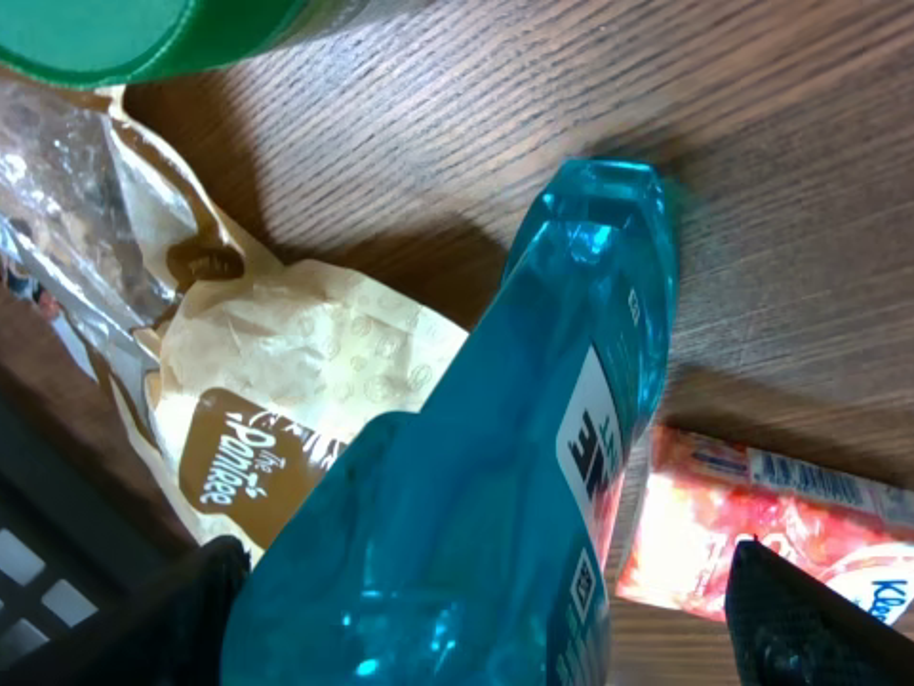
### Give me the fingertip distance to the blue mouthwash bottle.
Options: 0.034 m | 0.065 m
0.034 m

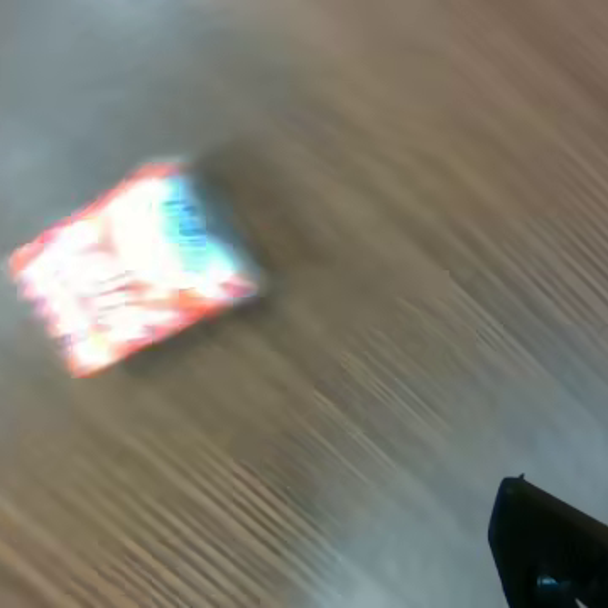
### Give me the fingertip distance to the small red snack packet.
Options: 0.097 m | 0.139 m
0.097 m

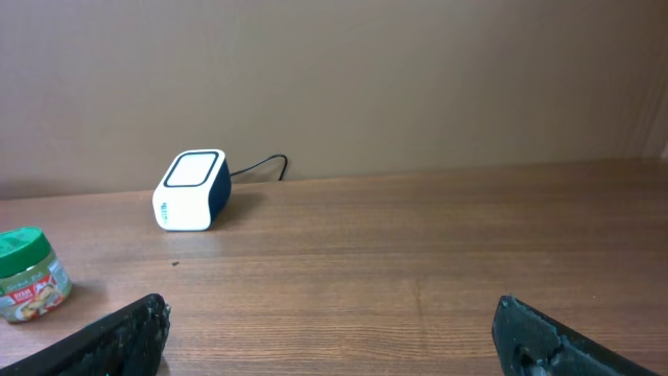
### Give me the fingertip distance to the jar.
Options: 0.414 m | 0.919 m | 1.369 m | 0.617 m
0.414 m

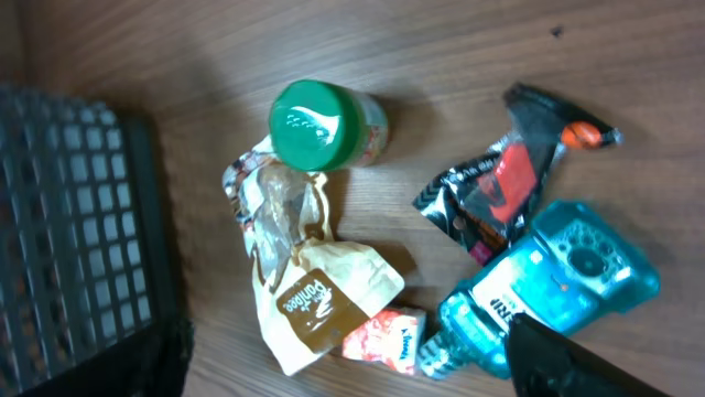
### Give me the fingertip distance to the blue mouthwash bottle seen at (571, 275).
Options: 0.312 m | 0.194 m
0.194 m

